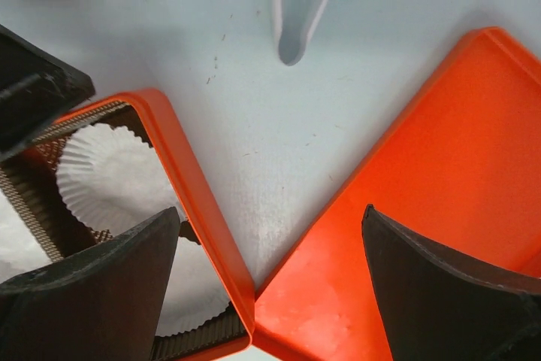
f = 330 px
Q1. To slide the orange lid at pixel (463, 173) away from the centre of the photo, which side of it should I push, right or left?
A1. left

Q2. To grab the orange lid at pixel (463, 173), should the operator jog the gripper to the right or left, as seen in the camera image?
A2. right

